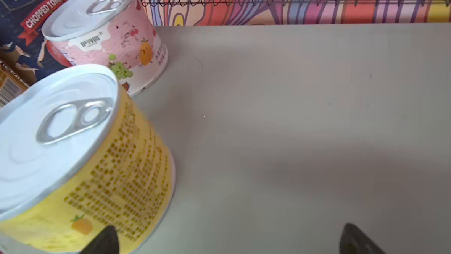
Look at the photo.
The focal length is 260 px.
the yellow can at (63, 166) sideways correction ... Left by 6 cm.
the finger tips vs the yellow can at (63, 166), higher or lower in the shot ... Lower.
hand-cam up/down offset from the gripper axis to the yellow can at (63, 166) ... Up by 2 cm.
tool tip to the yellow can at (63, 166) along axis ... 1 cm.
